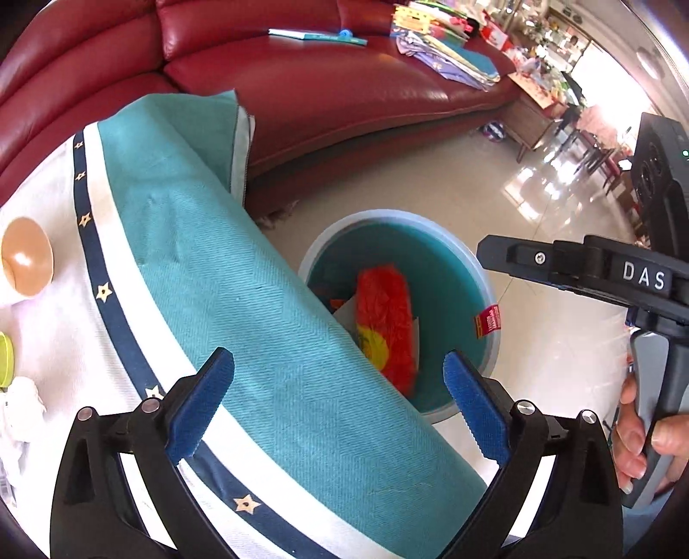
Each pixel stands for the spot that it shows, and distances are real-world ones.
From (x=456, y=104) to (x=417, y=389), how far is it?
0.898 m

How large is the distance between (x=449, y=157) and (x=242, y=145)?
1.115 meters

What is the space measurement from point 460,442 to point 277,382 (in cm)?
71.7

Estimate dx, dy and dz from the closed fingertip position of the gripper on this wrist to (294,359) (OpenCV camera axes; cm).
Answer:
(-2.6, 1.5, 2.6)

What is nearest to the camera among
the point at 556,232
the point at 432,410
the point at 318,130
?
the point at 432,410

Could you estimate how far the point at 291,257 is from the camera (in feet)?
2.390

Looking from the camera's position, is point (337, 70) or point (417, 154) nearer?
point (337, 70)

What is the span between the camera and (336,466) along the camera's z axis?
0.437ft

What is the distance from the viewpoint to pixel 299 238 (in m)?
0.756

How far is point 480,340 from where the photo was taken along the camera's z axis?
0.893 feet

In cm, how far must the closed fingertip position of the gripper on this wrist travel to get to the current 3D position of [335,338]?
3.7

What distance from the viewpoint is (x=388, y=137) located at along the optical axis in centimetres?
66.7

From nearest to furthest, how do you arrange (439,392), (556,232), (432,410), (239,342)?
(239,342)
(432,410)
(439,392)
(556,232)

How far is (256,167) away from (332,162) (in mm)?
242

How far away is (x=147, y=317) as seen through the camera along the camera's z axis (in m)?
0.145

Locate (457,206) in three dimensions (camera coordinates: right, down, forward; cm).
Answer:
(49.3, -29.9, 97.6)

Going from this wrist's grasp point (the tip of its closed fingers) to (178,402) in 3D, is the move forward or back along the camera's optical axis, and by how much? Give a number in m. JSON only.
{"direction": "back", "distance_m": 0.065}

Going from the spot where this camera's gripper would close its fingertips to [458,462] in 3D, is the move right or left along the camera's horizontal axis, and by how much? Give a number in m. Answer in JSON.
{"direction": "right", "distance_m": 0.091}

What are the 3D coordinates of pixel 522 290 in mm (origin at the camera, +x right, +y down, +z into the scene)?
(747, 46, 873)

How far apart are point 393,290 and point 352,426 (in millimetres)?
229

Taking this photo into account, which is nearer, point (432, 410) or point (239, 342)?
point (239, 342)

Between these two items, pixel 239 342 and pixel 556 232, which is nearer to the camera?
pixel 239 342

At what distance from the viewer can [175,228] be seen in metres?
0.175

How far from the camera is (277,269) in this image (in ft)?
0.587

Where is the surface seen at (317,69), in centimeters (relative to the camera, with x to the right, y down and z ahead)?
(-4.5, -48.4, 46.7)

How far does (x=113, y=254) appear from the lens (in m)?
0.155

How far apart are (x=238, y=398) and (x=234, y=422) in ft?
0.050
